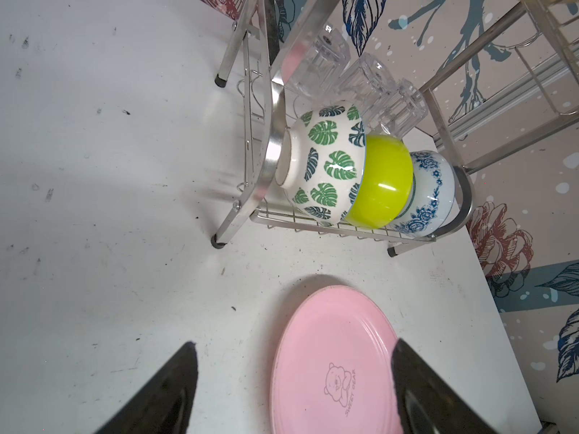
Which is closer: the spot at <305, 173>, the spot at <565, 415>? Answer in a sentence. The spot at <305, 173> and the spot at <565, 415> differ in depth, and the closer of them is the spot at <305, 173>.
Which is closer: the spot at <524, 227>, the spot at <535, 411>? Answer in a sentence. The spot at <524, 227> and the spot at <535, 411> differ in depth, and the closer of them is the spot at <535, 411>.
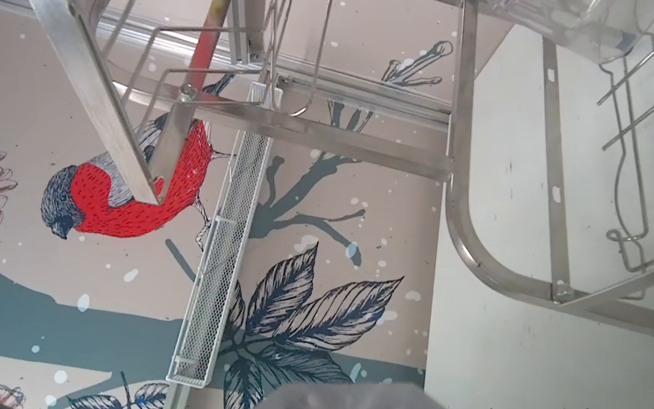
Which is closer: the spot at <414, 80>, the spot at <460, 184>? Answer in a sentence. The spot at <414, 80> and the spot at <460, 184> differ in depth, and the closer of them is the spot at <460, 184>.
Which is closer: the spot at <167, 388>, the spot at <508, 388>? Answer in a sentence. The spot at <167, 388> and the spot at <508, 388> differ in depth, and the closer of them is the spot at <508, 388>.
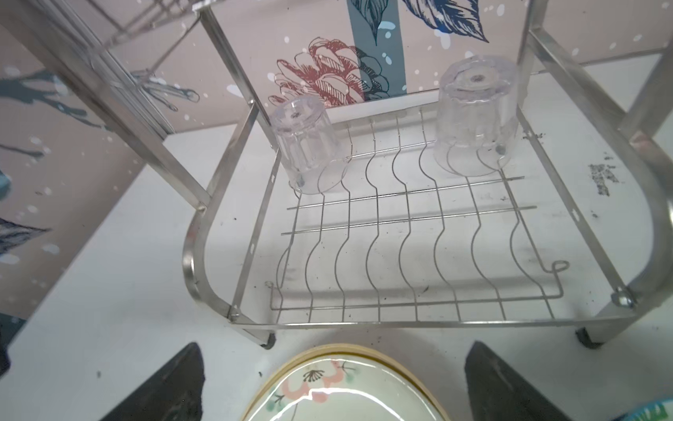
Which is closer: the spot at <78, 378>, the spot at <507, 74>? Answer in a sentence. The spot at <78, 378> and the spot at <507, 74> differ in depth, and the closer of them is the spot at <507, 74>.
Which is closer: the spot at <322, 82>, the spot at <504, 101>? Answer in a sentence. The spot at <322, 82> and the spot at <504, 101> differ in depth, and the closer of them is the spot at <504, 101>.
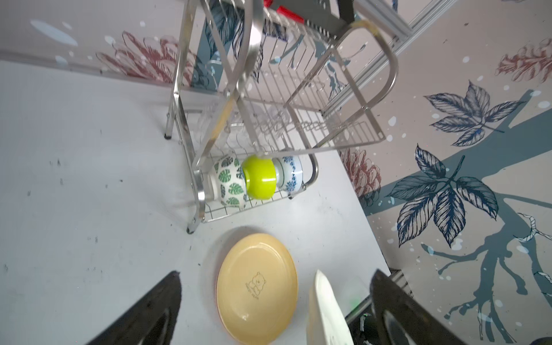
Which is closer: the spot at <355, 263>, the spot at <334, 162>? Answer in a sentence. The spot at <355, 263> and the spot at <334, 162> differ in depth, and the closer of them is the spot at <355, 263>.
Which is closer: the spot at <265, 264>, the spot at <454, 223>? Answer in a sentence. The spot at <265, 264> and the spot at <454, 223> differ in depth, and the closer of them is the spot at <265, 264>.
